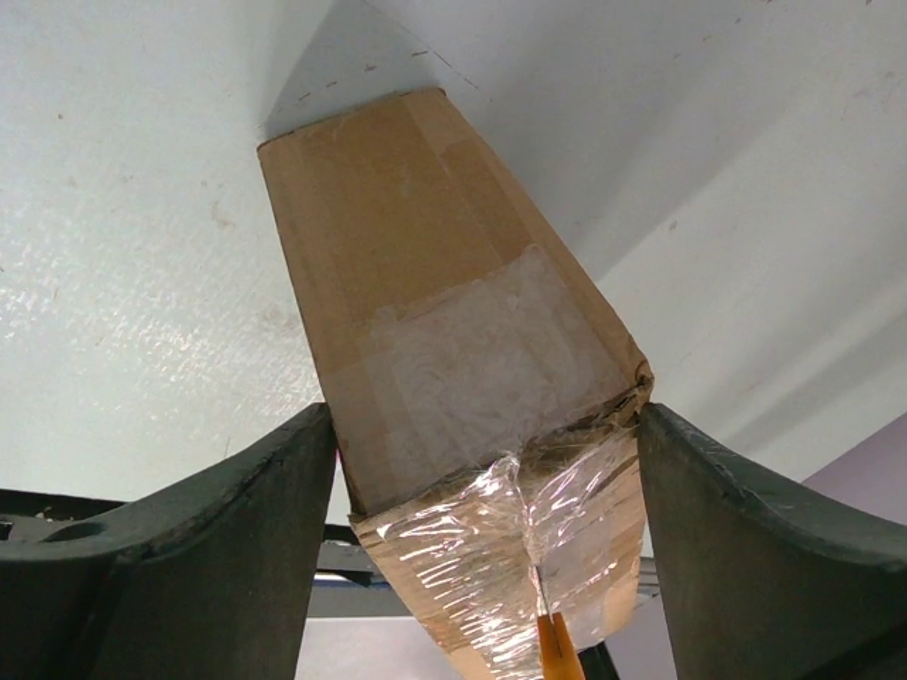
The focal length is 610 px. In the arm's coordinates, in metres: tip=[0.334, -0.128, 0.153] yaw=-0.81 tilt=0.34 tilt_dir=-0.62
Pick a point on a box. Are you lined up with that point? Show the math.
Box: pixel (482, 364)
Going straight down, the gripper lands at: (487, 413)
Error right in the image ~ 0.000 m
Error up in the image ~ 0.016 m
Image right, in the arm's axes = (cos(yaw), sin(yaw)) = (cos(-0.81), sin(-0.81)) = (0.689, -0.724)
Image up, in the arm's axes = (-sin(yaw), cos(yaw)) = (0.724, 0.689)
Move = error right * image right + error up * image up = 0.000 * (0.689, -0.724) + 0.016 * (0.724, 0.689) = (0.012, 0.011) m
Goal = tip + move = (0.334, -0.128) + (0.012, 0.011) = (0.346, -0.117) m
Length of the move = sqrt(0.012**2 + 0.011**2) = 0.016 m
Lined up (within 0.02 m)? 0.016 < 0.02, so yes
